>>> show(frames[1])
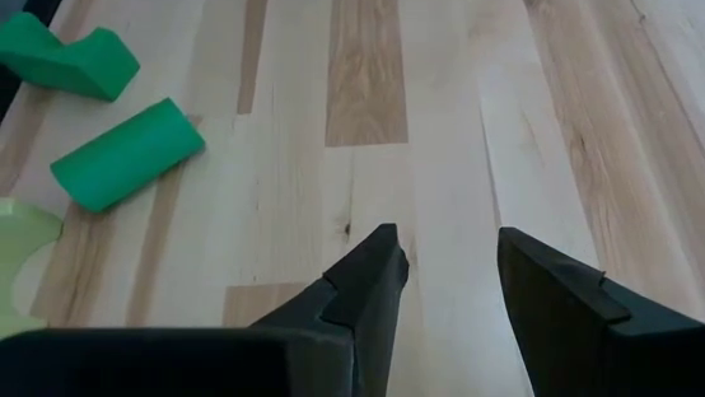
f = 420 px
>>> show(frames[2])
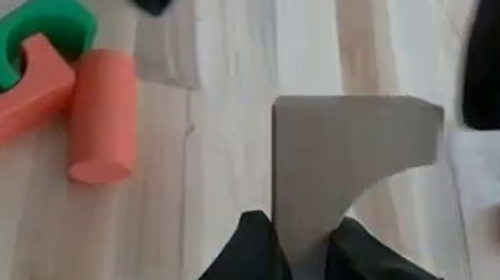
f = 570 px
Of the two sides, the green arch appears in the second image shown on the left.
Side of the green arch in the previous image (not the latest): left.
